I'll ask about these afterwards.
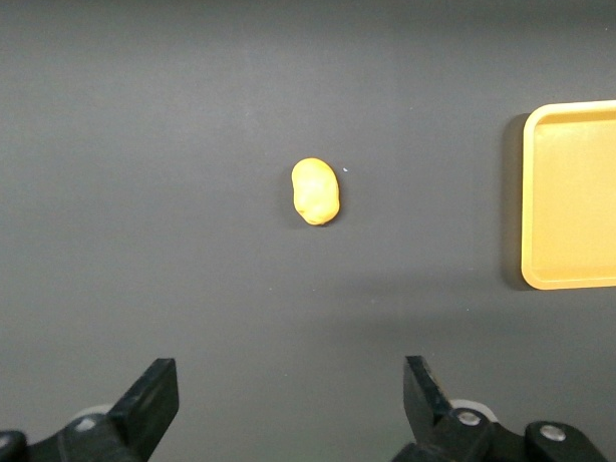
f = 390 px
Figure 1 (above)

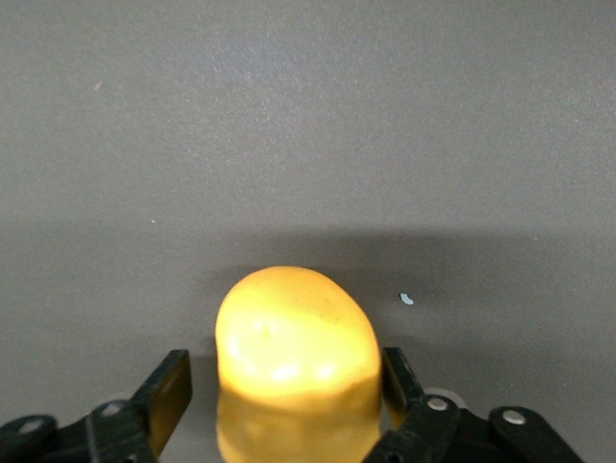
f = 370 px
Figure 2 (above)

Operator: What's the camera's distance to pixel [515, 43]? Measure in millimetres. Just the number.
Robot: 153
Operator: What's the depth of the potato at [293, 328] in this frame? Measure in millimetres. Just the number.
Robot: 124
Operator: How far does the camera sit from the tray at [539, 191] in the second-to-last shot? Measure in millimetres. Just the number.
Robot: 566
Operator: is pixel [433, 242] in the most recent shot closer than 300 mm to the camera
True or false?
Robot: true
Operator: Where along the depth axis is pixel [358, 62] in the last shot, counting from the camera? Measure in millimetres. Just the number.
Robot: 156
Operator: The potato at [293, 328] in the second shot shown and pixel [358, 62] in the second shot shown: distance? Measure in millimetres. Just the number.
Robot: 111
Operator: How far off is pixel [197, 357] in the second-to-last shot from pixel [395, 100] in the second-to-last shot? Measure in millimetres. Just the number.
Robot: 504
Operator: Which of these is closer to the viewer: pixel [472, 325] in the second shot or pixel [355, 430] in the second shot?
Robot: pixel [355, 430] in the second shot
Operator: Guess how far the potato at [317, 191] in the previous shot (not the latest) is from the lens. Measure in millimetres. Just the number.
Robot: 532
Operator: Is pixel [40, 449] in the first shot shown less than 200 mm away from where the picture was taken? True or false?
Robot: true
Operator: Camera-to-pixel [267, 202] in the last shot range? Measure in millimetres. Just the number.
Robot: 165
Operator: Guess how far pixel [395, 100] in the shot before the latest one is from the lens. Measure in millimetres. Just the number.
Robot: 561
